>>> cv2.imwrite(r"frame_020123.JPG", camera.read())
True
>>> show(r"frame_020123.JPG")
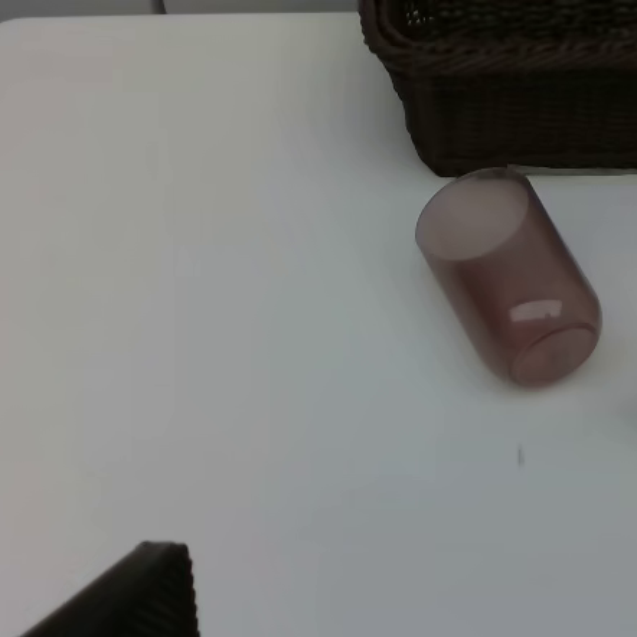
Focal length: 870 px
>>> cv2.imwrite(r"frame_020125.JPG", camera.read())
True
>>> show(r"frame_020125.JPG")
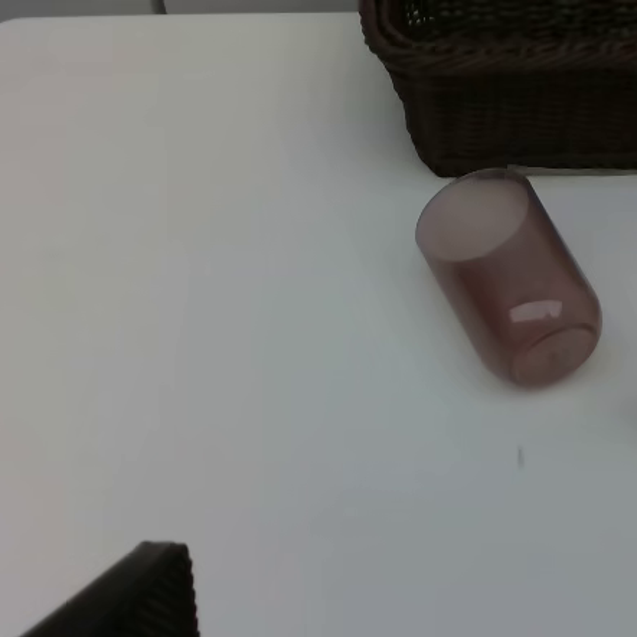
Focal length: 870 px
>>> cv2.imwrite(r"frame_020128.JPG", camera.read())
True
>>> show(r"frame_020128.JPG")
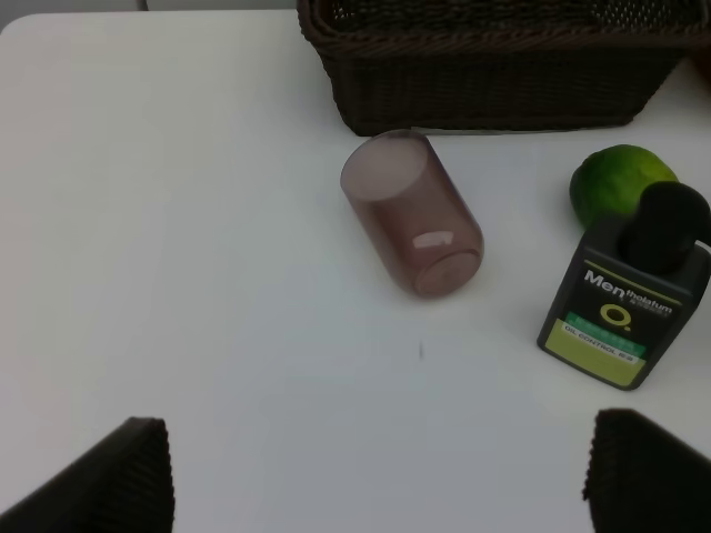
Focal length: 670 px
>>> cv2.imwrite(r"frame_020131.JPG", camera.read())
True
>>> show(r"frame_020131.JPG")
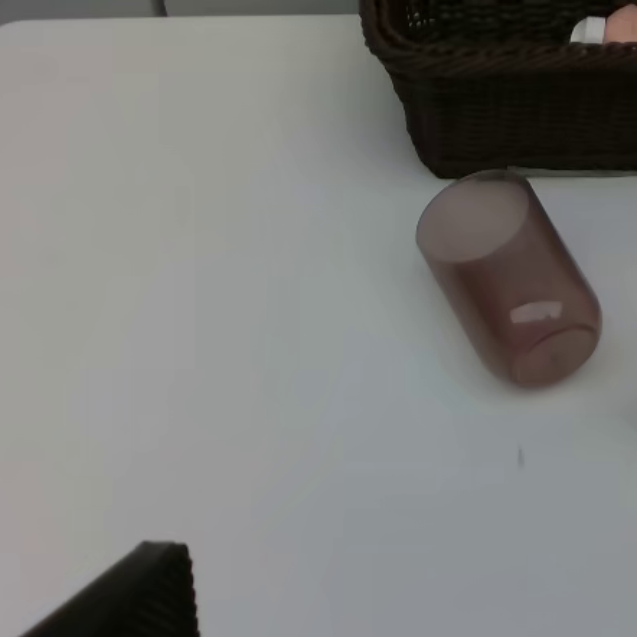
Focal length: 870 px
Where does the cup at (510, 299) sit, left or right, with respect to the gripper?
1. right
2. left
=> 1
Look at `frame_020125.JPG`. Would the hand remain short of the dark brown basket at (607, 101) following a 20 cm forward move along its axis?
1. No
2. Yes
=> 2
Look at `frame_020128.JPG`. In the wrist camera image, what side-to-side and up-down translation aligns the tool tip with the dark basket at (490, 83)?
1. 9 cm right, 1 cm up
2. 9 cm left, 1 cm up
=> 1
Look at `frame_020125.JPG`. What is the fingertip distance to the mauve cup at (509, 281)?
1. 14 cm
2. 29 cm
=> 2
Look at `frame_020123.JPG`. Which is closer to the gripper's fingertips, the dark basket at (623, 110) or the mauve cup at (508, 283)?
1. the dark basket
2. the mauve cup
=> 2
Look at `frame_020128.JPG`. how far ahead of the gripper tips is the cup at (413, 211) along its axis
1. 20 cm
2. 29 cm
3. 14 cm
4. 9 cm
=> 2
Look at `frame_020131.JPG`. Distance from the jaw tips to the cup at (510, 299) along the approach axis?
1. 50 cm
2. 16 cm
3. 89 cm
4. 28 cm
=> 4
